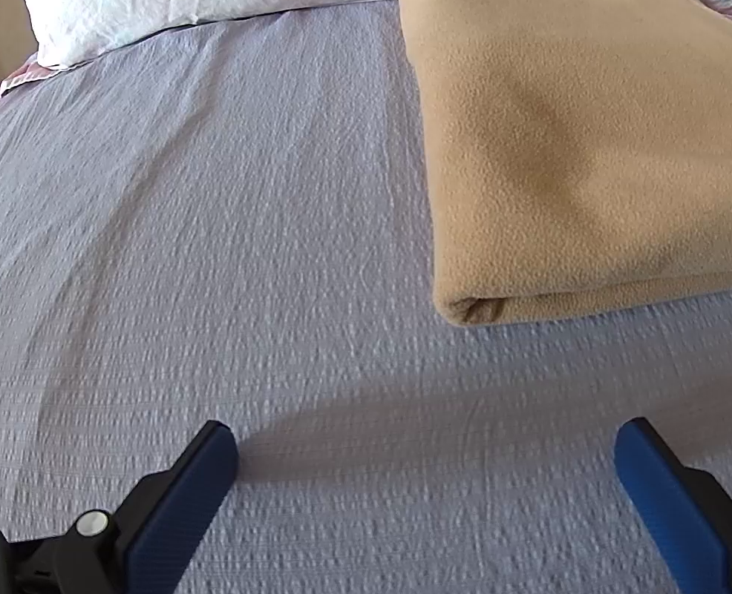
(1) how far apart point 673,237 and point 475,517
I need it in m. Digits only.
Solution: 0.088
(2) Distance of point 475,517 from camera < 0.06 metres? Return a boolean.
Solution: false
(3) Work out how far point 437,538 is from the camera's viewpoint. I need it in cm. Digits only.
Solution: 9.8
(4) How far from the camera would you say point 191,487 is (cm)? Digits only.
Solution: 9.0
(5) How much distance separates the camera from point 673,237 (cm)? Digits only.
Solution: 9.9
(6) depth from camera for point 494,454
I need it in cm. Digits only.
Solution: 10.6
